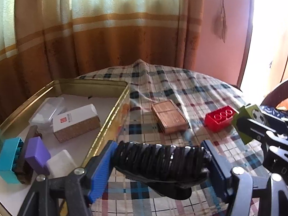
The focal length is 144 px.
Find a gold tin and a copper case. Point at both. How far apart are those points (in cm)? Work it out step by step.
Gold tin: at (113, 122), depth: about 18.8 cm
Copper case: at (169, 117), depth: about 23.6 cm
Offset across the image: about 8.0 cm
Depth offset = 23.6 - 18.8 = 4.8 cm
Total distance = sqrt(offset across the image^2 + depth offset^2) = sqrt(8.0^2 + 4.8^2) = 9.3 cm
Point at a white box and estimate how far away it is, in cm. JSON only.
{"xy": [75, 122], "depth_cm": 18.5}
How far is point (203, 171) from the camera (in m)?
0.081
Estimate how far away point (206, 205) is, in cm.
12.6
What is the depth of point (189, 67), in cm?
69.0
